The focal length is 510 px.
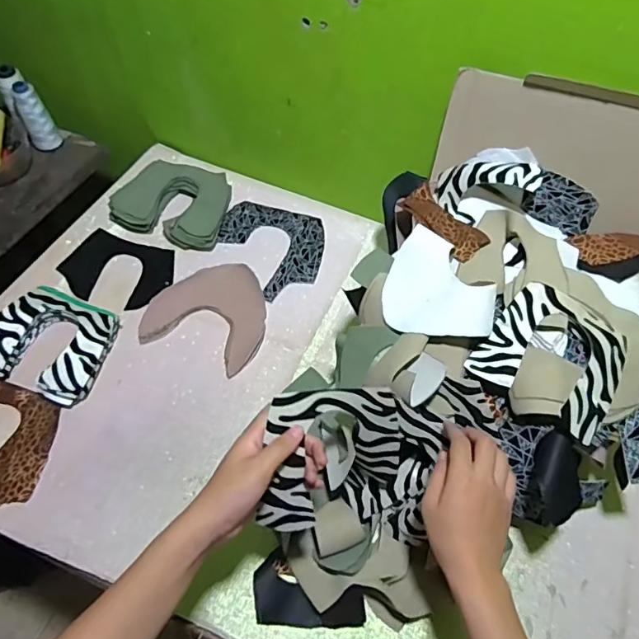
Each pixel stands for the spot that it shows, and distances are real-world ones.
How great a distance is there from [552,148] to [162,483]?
60.8 cm

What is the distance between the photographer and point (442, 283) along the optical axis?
1.765 ft

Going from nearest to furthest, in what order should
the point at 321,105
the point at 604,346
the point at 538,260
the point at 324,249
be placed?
1. the point at 604,346
2. the point at 538,260
3. the point at 321,105
4. the point at 324,249

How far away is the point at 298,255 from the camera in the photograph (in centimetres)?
78.8

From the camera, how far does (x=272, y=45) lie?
0.665 m

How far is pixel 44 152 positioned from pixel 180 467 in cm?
60.5

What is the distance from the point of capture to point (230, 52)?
703 mm

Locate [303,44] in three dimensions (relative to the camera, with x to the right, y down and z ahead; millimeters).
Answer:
(-17, -354, 643)

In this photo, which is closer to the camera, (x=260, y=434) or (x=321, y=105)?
(x=260, y=434)

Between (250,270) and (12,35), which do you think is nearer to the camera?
(250,270)

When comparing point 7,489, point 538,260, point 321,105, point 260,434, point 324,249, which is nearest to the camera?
point 260,434

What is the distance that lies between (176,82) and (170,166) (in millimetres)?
128

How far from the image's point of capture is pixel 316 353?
2.297 ft

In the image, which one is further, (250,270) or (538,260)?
(250,270)

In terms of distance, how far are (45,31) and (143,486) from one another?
28.79 inches

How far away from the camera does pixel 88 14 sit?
77.0cm

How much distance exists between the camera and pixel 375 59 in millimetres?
619

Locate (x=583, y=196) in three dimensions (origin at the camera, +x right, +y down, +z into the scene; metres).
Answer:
(0.325, -0.151, 0.593)

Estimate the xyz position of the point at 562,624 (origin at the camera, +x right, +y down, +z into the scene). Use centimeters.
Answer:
(25.9, 32.1, 52.6)

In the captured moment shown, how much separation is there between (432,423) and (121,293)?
48.8 centimetres

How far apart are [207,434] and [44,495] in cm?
18.2

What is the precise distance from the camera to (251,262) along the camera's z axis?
30.65 inches

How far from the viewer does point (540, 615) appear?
1.744 feet
